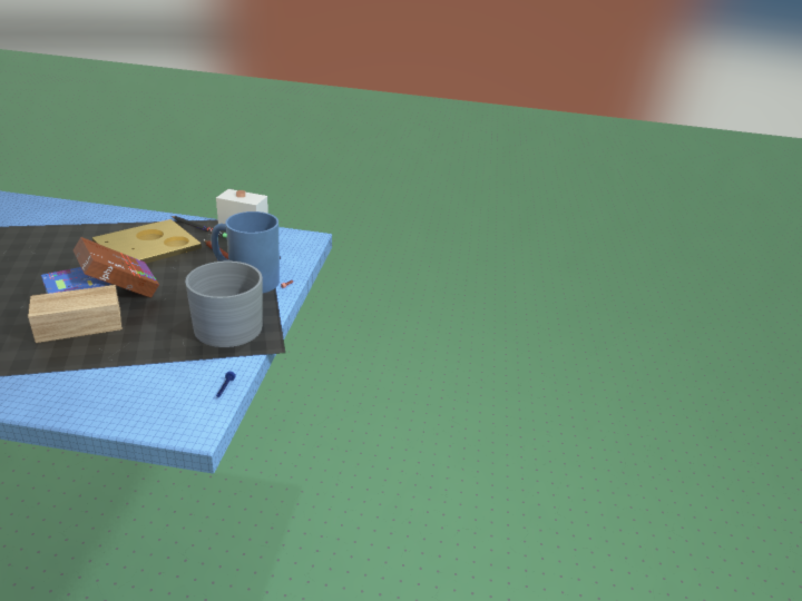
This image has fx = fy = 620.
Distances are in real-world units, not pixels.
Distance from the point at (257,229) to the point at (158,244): 18 cm
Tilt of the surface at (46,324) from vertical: 0 degrees
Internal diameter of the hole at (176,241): 4 cm
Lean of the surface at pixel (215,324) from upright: 3 degrees
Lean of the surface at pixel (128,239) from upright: 90 degrees
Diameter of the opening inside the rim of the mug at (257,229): 7 cm
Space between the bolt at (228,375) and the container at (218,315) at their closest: 6 cm
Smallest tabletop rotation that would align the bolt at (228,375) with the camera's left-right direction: 82 degrees
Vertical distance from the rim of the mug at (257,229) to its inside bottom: 9 cm
